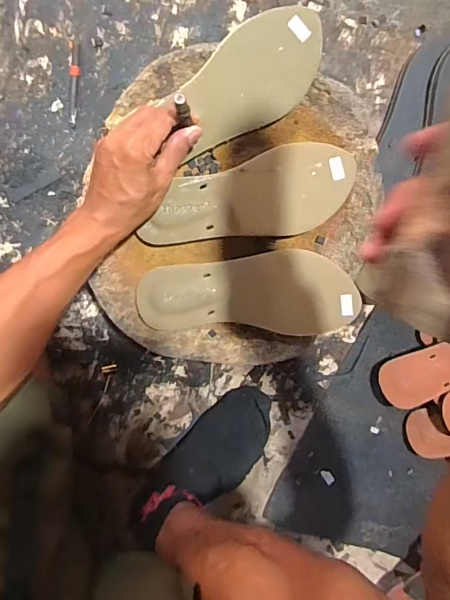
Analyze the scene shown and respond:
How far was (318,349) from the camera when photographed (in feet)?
1.97

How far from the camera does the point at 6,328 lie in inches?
13.09

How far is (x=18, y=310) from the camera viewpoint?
0.34 metres

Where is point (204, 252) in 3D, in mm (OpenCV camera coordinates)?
(-24, -55, 489)

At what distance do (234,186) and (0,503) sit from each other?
390 mm

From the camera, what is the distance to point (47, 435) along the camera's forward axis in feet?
1.50

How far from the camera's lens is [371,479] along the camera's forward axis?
643mm

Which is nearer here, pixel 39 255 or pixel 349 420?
pixel 39 255

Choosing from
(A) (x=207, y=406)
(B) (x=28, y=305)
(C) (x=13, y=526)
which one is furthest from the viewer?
(A) (x=207, y=406)

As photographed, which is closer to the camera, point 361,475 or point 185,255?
point 185,255

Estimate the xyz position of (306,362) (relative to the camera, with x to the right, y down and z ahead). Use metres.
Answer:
(0.113, 0.086, 0.601)

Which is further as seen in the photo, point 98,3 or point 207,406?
point 207,406

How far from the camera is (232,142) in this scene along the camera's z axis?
0.46 metres

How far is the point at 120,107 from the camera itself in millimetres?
437

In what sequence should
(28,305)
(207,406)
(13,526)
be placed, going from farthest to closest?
(207,406)
(13,526)
(28,305)

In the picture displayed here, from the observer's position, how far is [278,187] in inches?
18.27

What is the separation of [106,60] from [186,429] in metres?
0.49

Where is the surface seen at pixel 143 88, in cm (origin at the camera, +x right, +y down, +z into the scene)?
(-8.7, -22.5, 43.4)

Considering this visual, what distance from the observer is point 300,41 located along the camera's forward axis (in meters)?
0.42

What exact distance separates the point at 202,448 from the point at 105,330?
0.21 meters

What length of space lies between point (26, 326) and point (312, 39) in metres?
0.39

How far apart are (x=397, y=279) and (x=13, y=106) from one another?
0.49 meters

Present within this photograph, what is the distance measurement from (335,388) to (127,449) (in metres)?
0.30
